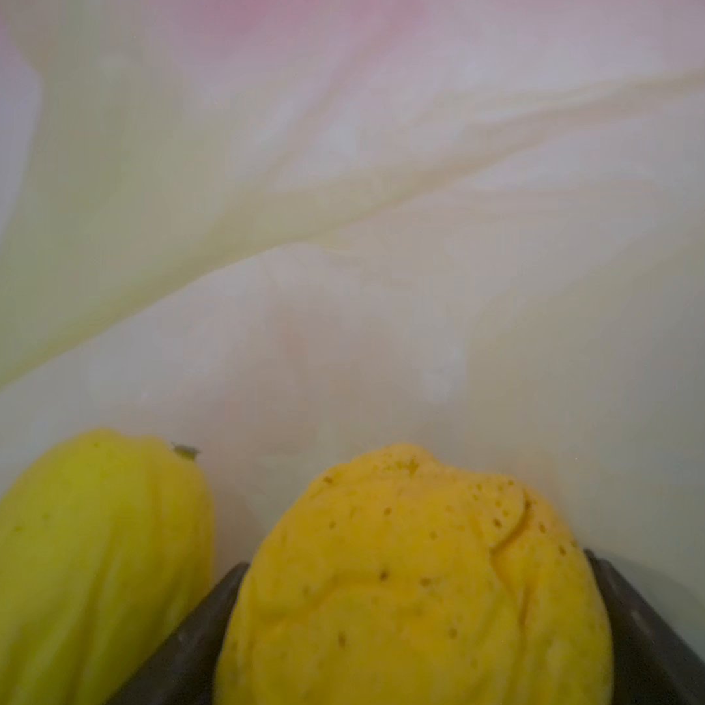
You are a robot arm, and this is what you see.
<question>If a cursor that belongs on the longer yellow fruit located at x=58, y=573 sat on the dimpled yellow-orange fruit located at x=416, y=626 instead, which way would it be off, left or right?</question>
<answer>Right</answer>
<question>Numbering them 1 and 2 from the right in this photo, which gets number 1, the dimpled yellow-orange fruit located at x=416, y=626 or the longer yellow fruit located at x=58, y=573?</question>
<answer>The dimpled yellow-orange fruit</answer>
